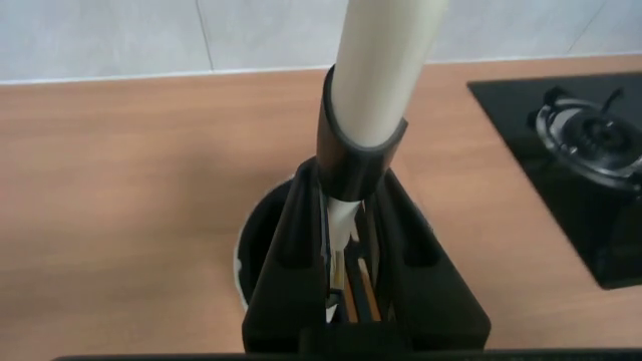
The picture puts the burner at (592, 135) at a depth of 57.2 cm.
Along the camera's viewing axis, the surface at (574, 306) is 40.9 cm out.
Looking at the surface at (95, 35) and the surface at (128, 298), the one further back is the surface at (95, 35).
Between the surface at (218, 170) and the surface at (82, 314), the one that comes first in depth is the surface at (82, 314).
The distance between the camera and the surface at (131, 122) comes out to 50.1 cm.
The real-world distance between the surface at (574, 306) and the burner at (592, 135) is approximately 33.7 cm.
